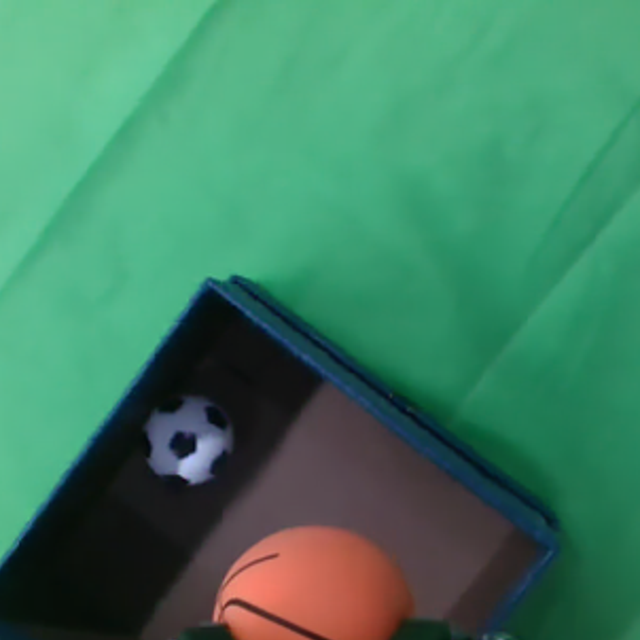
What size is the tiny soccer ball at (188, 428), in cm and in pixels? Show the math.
Real size ~ 3.3 cm
Edges: (188, 397), (188, 484)
Apparent size = 484 - 397 = 87 px
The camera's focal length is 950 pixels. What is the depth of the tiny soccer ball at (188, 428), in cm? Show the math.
Depth = focal length * real size / apparent size = 950 * 3.3 / 87 = 36.0 cm
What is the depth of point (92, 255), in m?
0.40
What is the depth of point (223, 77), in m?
0.39
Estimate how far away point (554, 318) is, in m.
0.38
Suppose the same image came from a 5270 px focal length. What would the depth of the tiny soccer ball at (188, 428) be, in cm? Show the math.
Depth = focal length * real size / apparent size = 5270 * 3.3 / 87 = 199.9 cm
